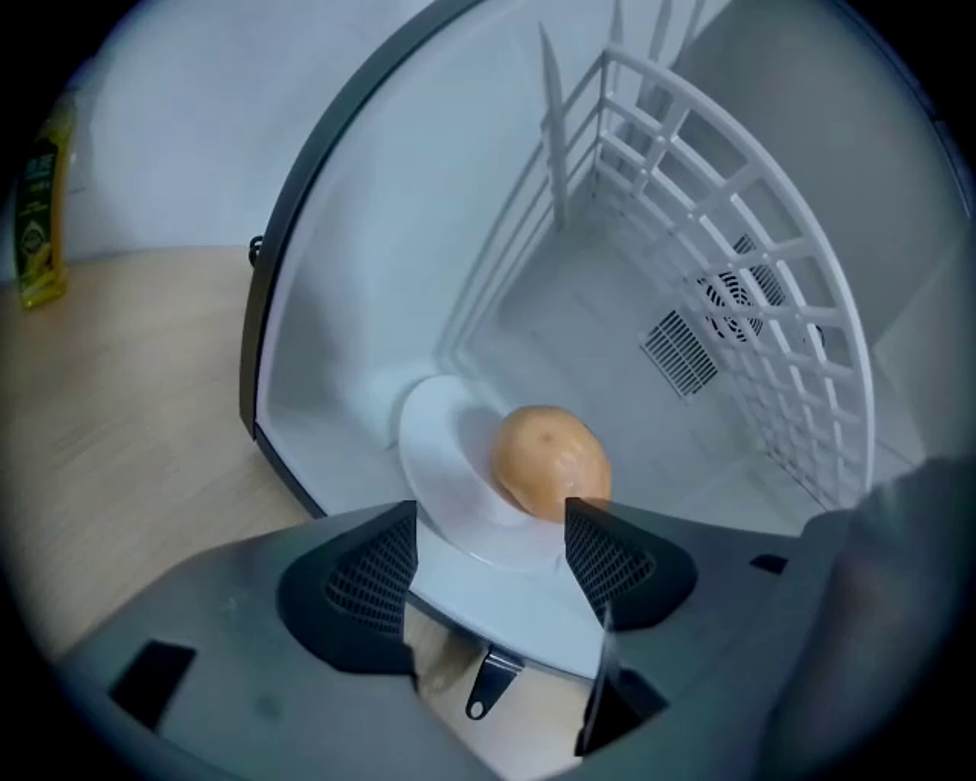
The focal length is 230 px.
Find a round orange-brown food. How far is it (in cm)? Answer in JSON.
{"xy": [546, 459], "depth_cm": 12.6}
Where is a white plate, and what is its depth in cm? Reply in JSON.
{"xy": [449, 429], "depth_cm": 15.2}
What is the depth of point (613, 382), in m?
0.218
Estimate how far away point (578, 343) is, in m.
0.218
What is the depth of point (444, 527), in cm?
10.5
